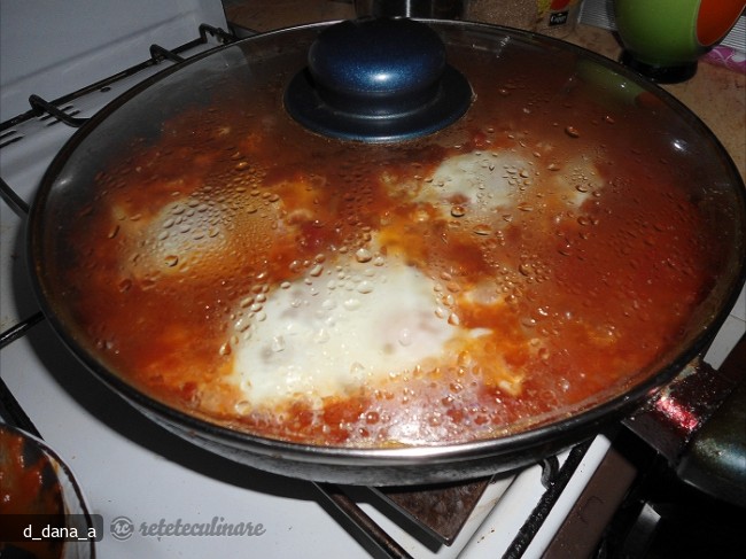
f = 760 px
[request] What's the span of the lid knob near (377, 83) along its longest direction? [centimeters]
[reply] Best guess, 7.7 cm.
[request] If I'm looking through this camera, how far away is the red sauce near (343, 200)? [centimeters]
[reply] It's about 31.4 cm away.
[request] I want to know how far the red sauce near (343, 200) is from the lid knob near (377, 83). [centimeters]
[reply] Somewhere around 5.2 cm.
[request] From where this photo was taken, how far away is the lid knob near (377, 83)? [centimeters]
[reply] Close to 32.0 cm.
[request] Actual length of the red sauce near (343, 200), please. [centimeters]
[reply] Maybe 25.7 cm.
